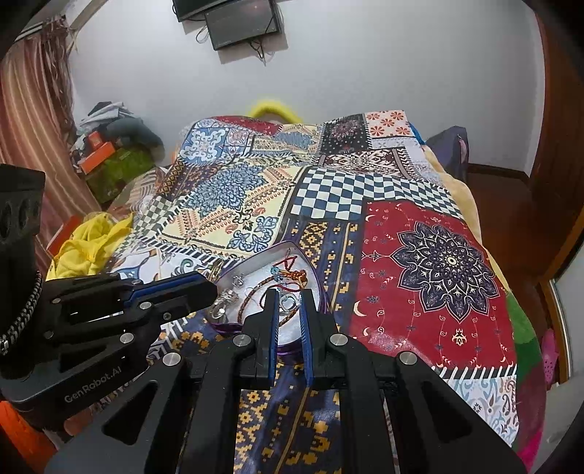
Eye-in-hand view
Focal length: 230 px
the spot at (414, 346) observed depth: 0.128 m.
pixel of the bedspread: (438, 263)
